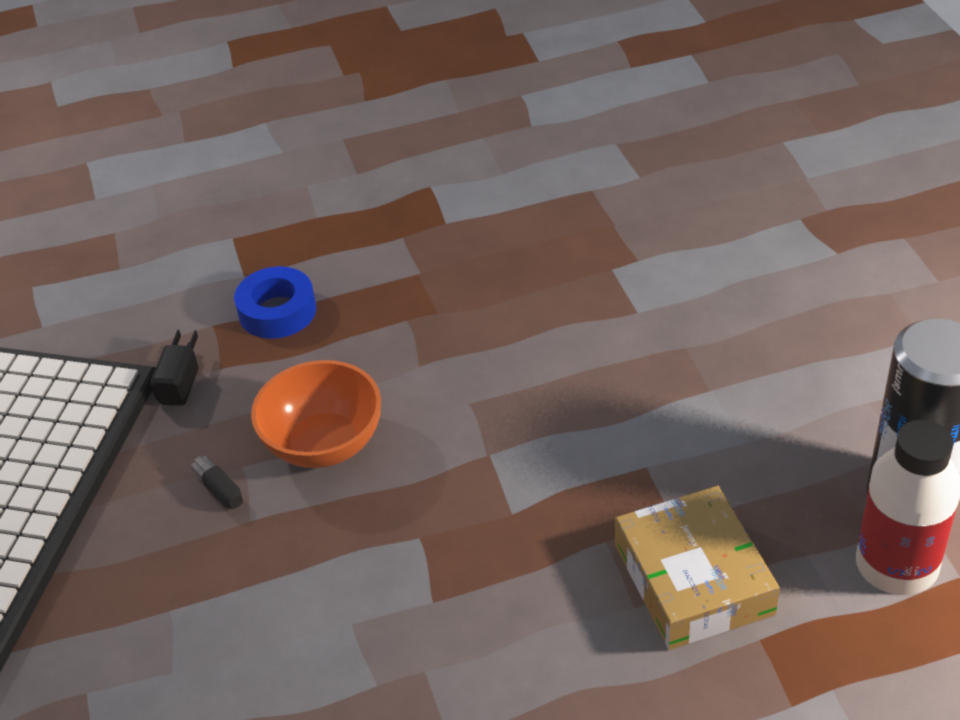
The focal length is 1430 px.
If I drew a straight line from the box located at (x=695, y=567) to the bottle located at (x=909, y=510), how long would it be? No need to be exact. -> 13 centimetres
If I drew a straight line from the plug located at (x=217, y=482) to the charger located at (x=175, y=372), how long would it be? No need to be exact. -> 10 centimetres
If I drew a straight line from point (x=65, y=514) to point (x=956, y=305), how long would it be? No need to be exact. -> 63 centimetres
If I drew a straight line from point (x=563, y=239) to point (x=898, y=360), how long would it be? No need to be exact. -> 35 centimetres
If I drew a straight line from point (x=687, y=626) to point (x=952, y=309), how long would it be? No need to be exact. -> 35 centimetres
